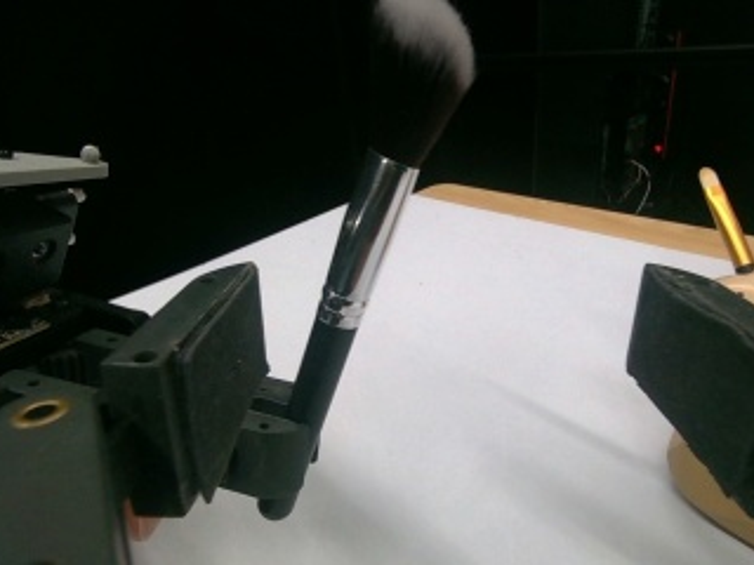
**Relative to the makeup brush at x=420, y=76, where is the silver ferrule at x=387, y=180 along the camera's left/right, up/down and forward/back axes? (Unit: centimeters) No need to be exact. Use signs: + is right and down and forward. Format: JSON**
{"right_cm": -1, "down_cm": 2, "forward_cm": 1}

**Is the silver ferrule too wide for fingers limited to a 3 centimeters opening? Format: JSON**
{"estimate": false}

